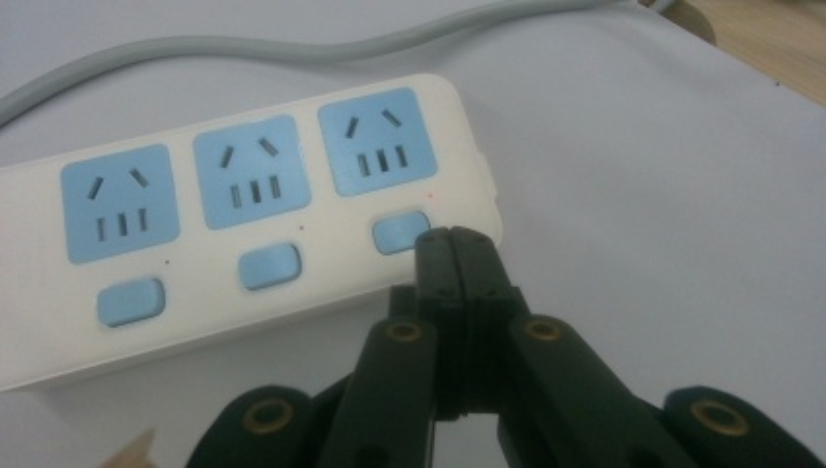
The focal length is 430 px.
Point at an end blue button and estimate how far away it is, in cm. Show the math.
Position in the image: (398, 233)
Edge pixels: (373, 239), (429, 225)
Size in pixels = √((429 - 373)² + (239 - 225)²) = 58 px
Physical size ≈ 1.9 cm
Distance = focal length × physical size / size in pixels = 430 × 1.9 / 58 = 14.1 cm
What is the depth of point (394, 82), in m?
0.149
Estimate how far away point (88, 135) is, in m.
0.170
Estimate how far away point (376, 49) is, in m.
0.178
